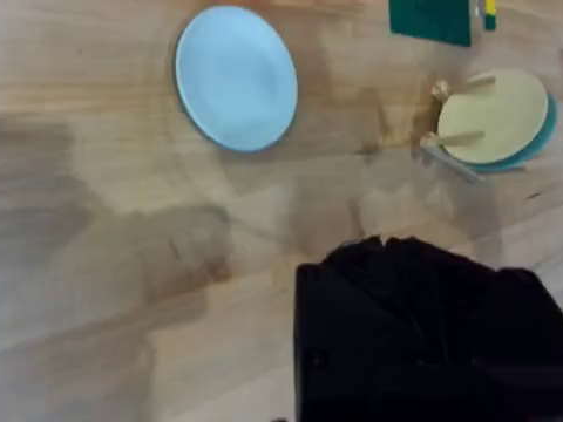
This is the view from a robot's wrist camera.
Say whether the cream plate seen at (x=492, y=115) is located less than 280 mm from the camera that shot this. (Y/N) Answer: N
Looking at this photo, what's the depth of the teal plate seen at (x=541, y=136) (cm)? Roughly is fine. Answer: 45 cm
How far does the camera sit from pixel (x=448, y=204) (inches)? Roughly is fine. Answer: 22 in
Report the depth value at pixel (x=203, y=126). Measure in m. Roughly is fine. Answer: 0.33 m
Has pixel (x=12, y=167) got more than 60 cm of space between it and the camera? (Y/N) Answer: N
